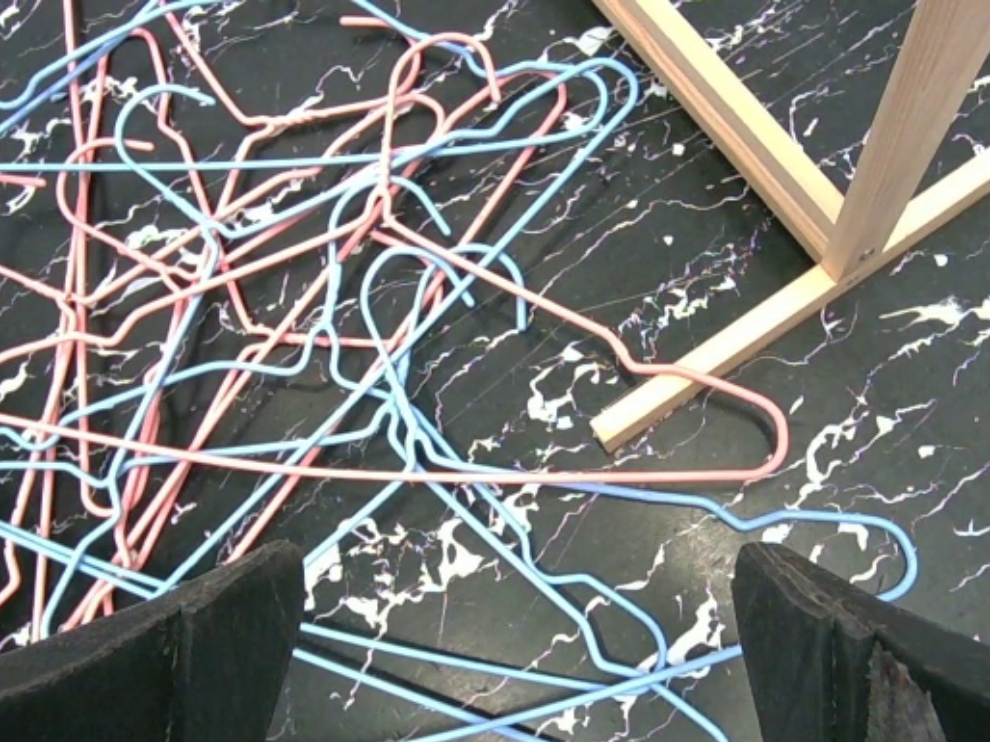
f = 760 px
1. How far are the gripper fingertips from the wooden rack at x=856, y=232, in centimeters? Roughly is fine. Write numbers in words.
Twenty-one centimetres
2. Check whether the end effector's approach axis comes within 4 centimetres of the wooden stick at x=715, y=97. Write 1 for yes and 0 for no.
0
3. Does the wooden bar at x=950, y=37 appear on the left or right relative to the tool tip?
Right
4. How far does the hand have to reach forward to get level with the wooden bar at x=950, y=37, in centimeters? Roughly is fine. Write numbers in words.
Twelve centimetres
5. From where this photo was taken, how far away is the wooden stick at x=715, y=97, in centimeters? Roughly is fine. Write numbers in words.
Thirty-four centimetres
